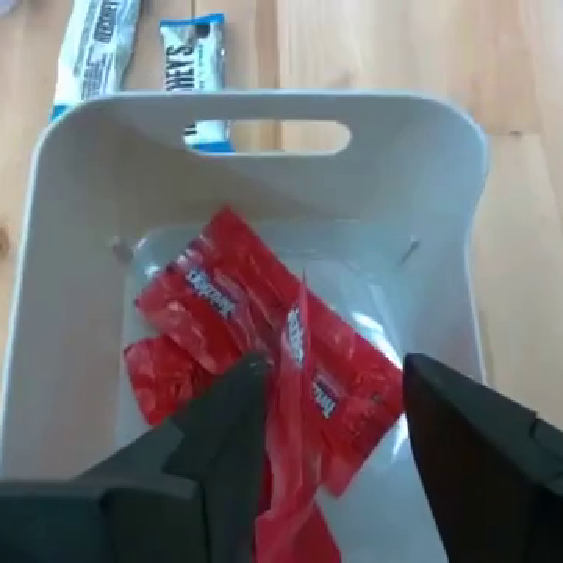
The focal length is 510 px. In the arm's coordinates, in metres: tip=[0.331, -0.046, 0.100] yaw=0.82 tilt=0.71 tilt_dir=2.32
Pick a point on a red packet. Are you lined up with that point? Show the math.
Red packet: at (290, 454)
Where the gripper would land if it went straight down: (306, 418)
Offset right in the picture ≈ -0.006 m
Offset up in the picture ≈ -0.013 m
Picture right, in the arm's axes = (cos(yaw), sin(yaw)) = (cos(0.82), sin(0.82)) = (0.682, 0.731)
Picture up, in the arm's axes = (-sin(yaw), cos(yaw)) = (-0.731, 0.682)
Move = offset right × picture right + offset up × picture up = -0.006 × (0.682, 0.731) + (-0.013) × (-0.731, 0.682) = (0.005, -0.013) m
New position = tip + move = (0.331, -0.046) + (0.005, -0.013) = (0.336, -0.059) m
Distance to move = √(0.005² + (-0.013)²) = 0.014 m
Lined up (within 0.02 m)? 0.014 < 0.02, so yes
